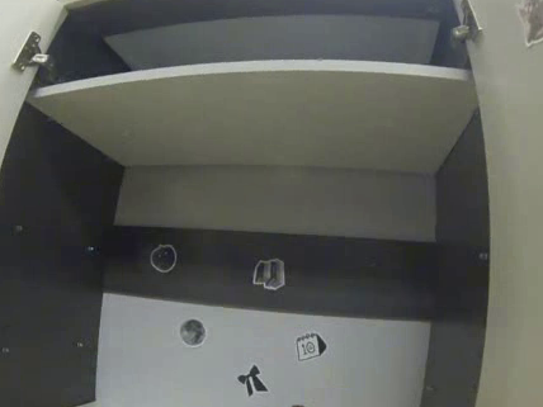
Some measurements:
So how far is point (203, 226) from the shoe cabinet at pixel (264, 117)?
Answer: Approximately 22.4 cm
Along the viewing direction, how far away is point (160, 90)?
Answer: Approximately 40.5 cm
How far into the scene is the shoe cabinet at pixel (264, 117), counting from the camera?
Answer: Approximately 45.7 cm
distance camera point (184, 349)
Answer: Approximately 53.5 cm
How do point (203, 226) and point (331, 110) compare, which is closer to the camera?
Answer: Point (331, 110)
